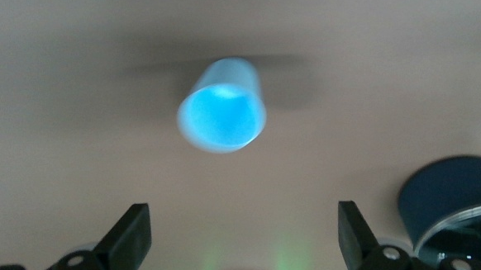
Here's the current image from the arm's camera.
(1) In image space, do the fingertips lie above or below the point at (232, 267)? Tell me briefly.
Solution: In the picture, the fingertips are above the point at (232, 267).
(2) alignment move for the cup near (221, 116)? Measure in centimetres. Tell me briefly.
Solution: Slide 3.9 cm left and 0.5 cm up.
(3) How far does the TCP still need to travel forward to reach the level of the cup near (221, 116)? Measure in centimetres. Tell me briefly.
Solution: Estimated 20.4 cm.
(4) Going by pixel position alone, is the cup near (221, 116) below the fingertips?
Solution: No.
